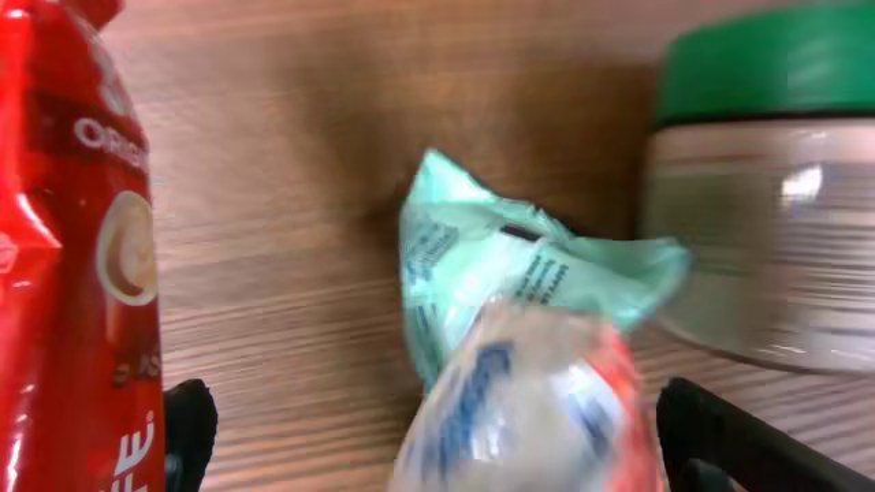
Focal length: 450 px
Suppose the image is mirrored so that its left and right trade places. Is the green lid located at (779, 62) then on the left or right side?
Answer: Left
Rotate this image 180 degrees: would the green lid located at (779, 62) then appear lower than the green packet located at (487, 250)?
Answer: Yes
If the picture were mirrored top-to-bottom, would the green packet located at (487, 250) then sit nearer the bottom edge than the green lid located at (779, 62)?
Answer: No
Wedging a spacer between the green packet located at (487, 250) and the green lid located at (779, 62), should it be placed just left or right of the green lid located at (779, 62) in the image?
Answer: Left
